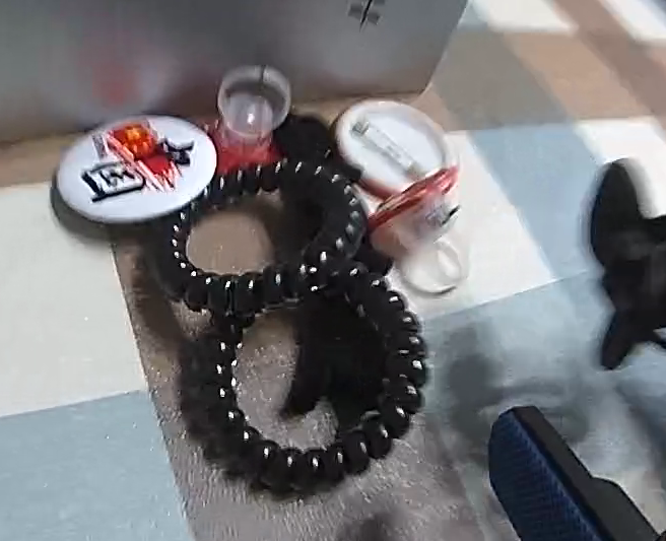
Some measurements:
How far back from the lens is the spot at pixel (162, 34)? Answer: 14.8 cm
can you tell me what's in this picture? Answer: two black coiled hair ties sit with round badges and other small red and clear items on a patchwork-patterned cloth, next to a grey box-like object, with dark gripper parts at the right.
Estimate the camera's range to pixel (431, 170). Answer: 19.4 cm
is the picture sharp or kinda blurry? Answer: kinda blurry and grainy
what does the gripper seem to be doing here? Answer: it seems to be getting ready to pick up or sort the small items on the cloth.
Which sits further from the lens, pixel (606, 495) or the white printed badge at pixel (134, 165)? Answer: the white printed badge at pixel (134, 165)
I want to know how far the spot at pixel (393, 147) is from the camera. Answer: 19.3 cm
